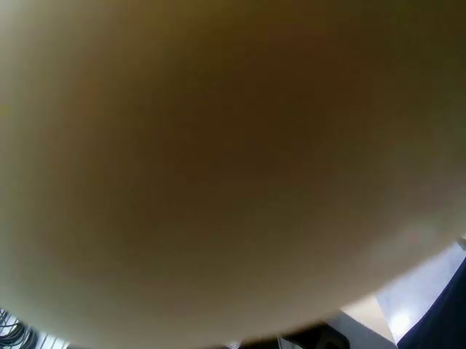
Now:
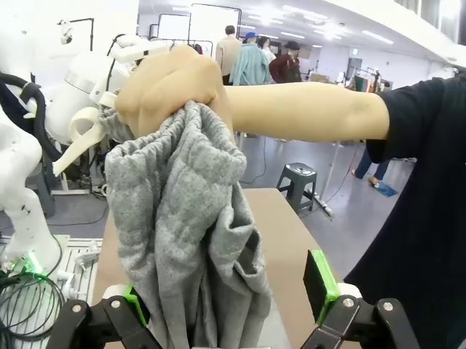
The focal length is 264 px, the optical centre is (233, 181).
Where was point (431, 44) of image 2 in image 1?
out of view
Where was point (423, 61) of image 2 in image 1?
out of view
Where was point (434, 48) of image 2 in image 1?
out of view
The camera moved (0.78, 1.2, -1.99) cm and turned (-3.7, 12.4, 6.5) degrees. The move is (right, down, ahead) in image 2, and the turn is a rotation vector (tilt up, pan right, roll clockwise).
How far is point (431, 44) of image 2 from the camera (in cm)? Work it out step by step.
Match in image 1: out of view, so can't triangulate
Depth by eye ≈ 389.3 cm
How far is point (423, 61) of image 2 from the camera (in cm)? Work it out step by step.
Match in image 1: out of view, so can't triangulate
Depth by eye ≈ 490.9 cm
